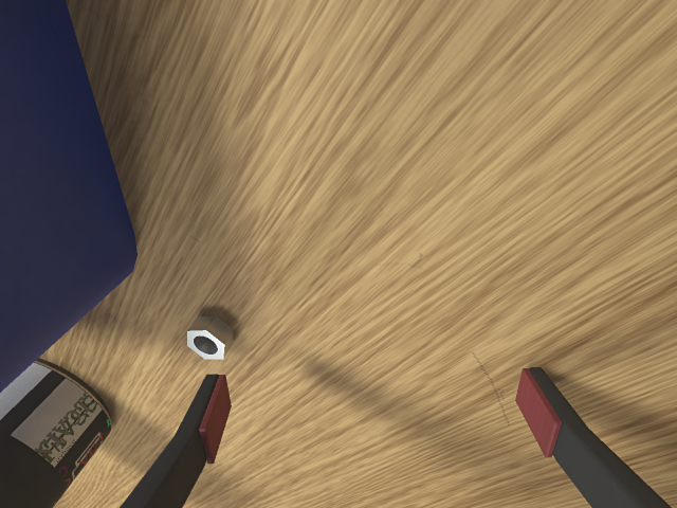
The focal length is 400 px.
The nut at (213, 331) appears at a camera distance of 6.2 inches.
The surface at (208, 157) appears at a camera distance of 4.8 inches.
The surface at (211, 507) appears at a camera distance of 11.1 inches.
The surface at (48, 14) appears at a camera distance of 4.0 inches.
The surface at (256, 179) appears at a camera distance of 4.8 inches.
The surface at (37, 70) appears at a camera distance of 4.0 inches.
